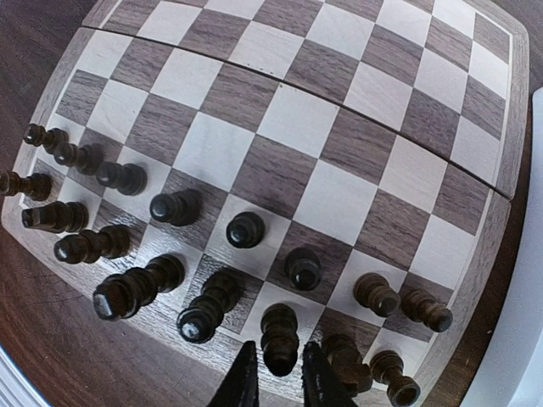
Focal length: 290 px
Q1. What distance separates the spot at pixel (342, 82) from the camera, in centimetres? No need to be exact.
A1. 13 centimetres

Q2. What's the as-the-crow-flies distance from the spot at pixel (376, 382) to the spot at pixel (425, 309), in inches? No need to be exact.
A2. 2 inches

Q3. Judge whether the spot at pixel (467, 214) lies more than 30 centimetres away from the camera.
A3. nope

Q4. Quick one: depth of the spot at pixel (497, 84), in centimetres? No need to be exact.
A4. 13 centimetres

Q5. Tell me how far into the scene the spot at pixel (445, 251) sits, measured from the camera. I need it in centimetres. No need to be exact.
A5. 12 centimetres

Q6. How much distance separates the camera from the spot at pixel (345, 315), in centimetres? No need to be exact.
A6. 12 centimetres

